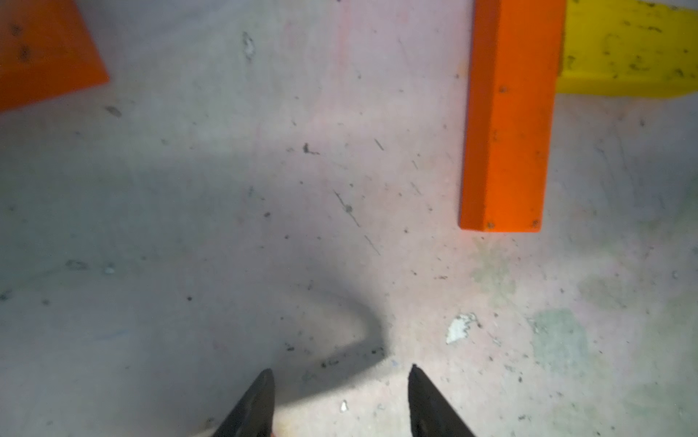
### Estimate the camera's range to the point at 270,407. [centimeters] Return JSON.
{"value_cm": 8.4}

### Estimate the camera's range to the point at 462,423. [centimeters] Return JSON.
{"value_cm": 6.5}

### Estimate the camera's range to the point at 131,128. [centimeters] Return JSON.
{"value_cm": 7.7}

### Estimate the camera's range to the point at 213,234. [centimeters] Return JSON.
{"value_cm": 8.6}

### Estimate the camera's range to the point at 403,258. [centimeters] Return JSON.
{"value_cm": 10.2}

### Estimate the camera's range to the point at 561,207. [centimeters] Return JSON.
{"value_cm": 11.7}

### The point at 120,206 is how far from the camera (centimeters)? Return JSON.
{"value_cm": 7.9}

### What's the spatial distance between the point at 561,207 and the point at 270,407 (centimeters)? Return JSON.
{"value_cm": 15.0}

